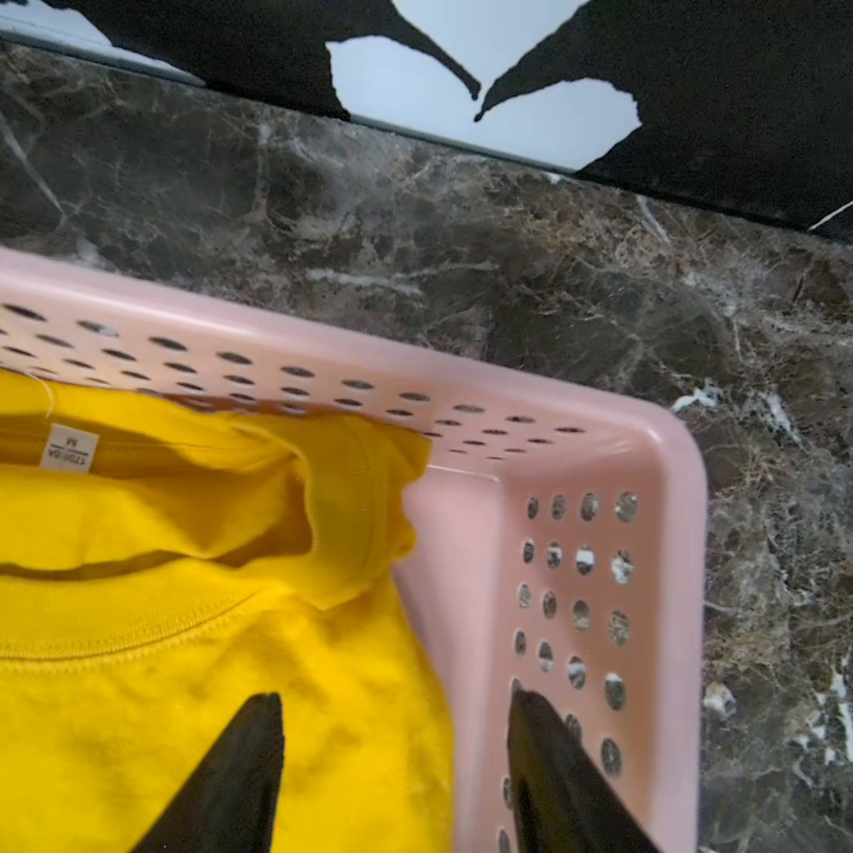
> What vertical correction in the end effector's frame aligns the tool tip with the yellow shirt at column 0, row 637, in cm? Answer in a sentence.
In the end effector's frame, the vertical correction needed to align with the yellow shirt at column 0, row 637 is 2.2cm down.
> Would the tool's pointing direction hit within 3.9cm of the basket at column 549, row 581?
nope
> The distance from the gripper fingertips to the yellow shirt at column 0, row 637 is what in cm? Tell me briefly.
Distance from the fingertips to the yellow shirt: 12.0cm.
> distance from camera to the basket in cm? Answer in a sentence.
In camera coordinates, the basket has a depth of 15.3cm.
